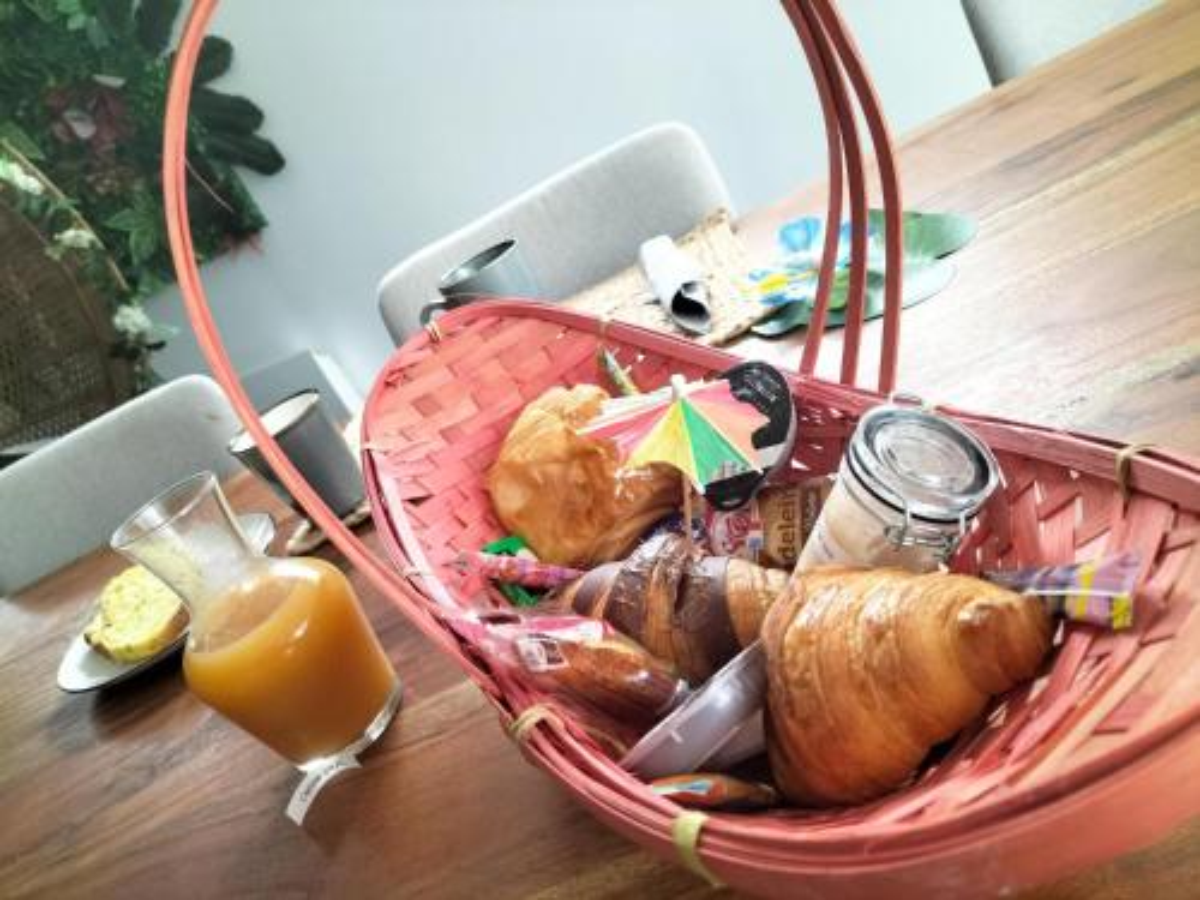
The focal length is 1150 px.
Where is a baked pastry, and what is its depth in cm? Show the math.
Position in the image: (886, 673)
Edges: (769, 738), (1033, 598)
Size in the image = √((1033 - 769)² + (738 - 598)²) = 299 px
Physical size ≈ 11.6 cm
Depth = focal length × physical size / size in the image = 1150 × 11.6 / 299 = 44.6 cm
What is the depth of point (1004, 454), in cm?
53.0
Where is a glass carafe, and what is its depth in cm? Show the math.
Position in the image: (265, 630)
Edges: (152, 500), (368, 742)
Size in the image = √((368 - 152)² + (742 - 500)²) = 324 px
Physical size ≈ 18.7 cm
Depth = focal length × physical size / size in the image = 1150 × 18.7 / 324 = 66.4 cm
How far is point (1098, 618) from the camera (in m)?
0.425
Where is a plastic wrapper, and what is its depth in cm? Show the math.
Position in the image: (582, 666)
Edges: (459, 625), (680, 699)
Size in the image = √((680 - 459)² + (699 - 625)²) = 233 px
Physical size ≈ 10.6 cm
Depth = focal length × physical size / size in the image = 1150 × 10.6 / 233 = 52.3 cm
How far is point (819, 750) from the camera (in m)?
0.455
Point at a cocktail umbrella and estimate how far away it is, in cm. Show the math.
Position in the image: (685, 433)
Edges: (591, 421), (752, 442)
Size in the image = √((752 - 591)² + (442 - 421)²) = 162 px
Physical size ≈ 8.3 cm
Depth = focal length × physical size / size in the image = 1150 × 8.3 / 162 = 58.9 cm
